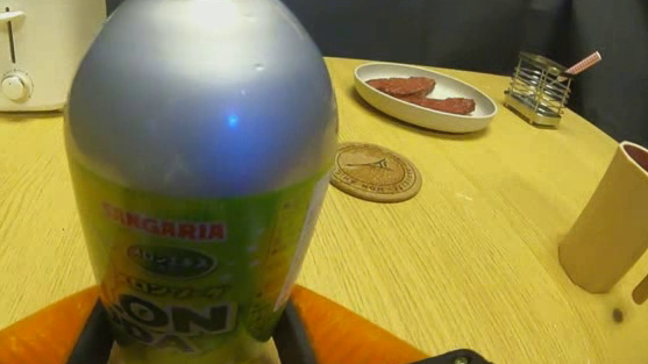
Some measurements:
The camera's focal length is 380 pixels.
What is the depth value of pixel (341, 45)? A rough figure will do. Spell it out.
seventy-five centimetres
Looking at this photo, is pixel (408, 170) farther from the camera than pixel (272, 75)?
yes
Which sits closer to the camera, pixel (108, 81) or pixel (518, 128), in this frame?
pixel (108, 81)
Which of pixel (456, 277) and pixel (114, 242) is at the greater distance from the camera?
pixel (456, 277)
